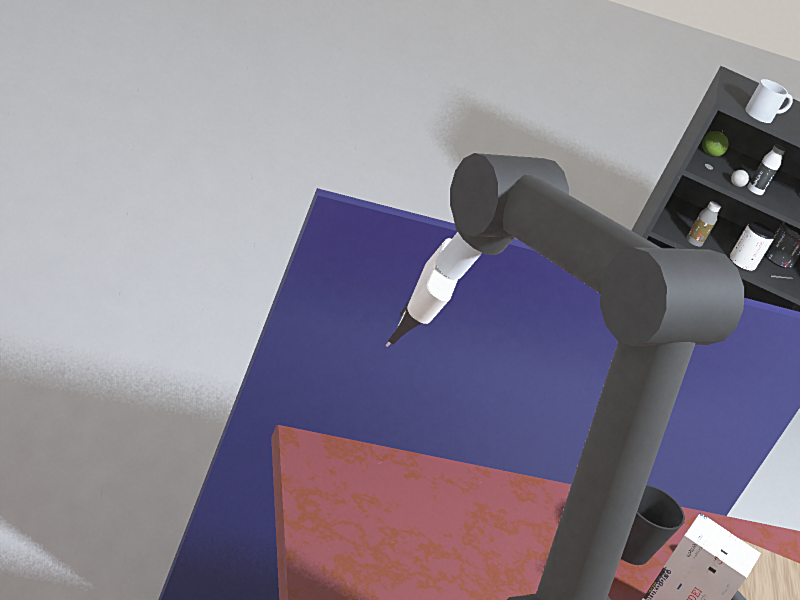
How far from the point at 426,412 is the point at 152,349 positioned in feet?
3.41

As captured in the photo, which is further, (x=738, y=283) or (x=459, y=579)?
(x=459, y=579)

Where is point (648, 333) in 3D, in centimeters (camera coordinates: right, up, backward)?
(25.8, -3.5, -144.6)

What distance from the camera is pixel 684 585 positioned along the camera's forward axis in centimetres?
185.6

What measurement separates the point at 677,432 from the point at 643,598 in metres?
0.53

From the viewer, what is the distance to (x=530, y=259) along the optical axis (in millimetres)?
2123

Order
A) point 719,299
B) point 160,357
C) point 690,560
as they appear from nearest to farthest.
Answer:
point 719,299
point 690,560
point 160,357

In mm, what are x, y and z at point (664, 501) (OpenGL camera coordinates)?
(385, -294, -2026)

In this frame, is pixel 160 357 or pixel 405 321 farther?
pixel 160 357

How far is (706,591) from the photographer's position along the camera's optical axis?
1842mm

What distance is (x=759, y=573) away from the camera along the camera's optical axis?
2.10 meters

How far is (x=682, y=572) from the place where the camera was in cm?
185.1

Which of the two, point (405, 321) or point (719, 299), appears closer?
point (719, 299)

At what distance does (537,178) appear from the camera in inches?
68.09

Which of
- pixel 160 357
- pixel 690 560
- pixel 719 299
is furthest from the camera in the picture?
pixel 160 357

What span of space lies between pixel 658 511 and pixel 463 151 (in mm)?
2599

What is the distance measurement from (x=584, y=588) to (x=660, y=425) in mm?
216

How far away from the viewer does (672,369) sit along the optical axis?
148.9 cm

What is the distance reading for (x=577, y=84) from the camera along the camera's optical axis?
5.32 metres

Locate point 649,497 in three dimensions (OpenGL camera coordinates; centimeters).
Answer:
(36.4, -28.8, -203.1)

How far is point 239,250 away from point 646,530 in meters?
1.84

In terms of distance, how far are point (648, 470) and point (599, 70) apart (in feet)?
13.63

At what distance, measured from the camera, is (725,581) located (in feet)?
5.98
